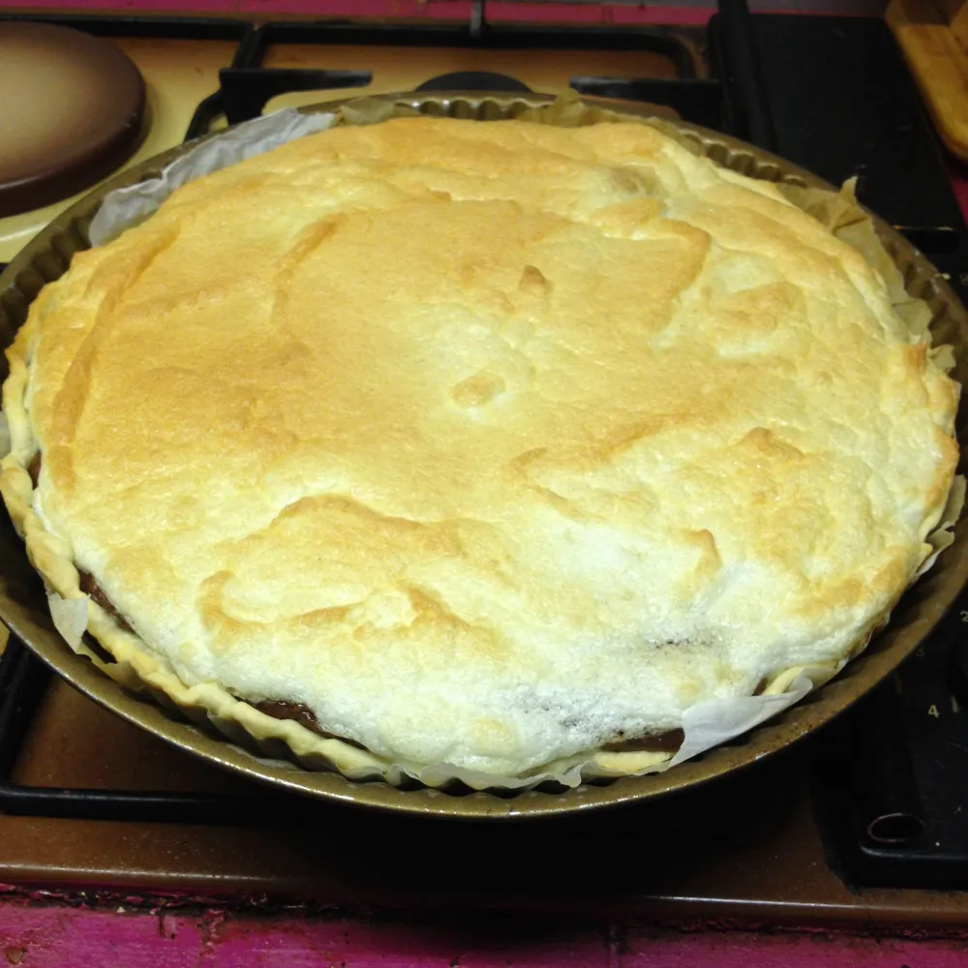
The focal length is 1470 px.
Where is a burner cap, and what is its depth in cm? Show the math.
Pixel: (473, 82)
Opposite edges: (423, 82), (530, 89)
Apparent size = √((530 − 423)² + (89 − 82)²) = 107 px
True size ≈ 4.6 cm
Depth = focal length × true size / apparent size = 1470 × 4.6 / 107 = 63.2 cm
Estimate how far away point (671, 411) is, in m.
0.438
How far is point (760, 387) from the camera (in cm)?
44.5
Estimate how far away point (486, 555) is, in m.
0.410
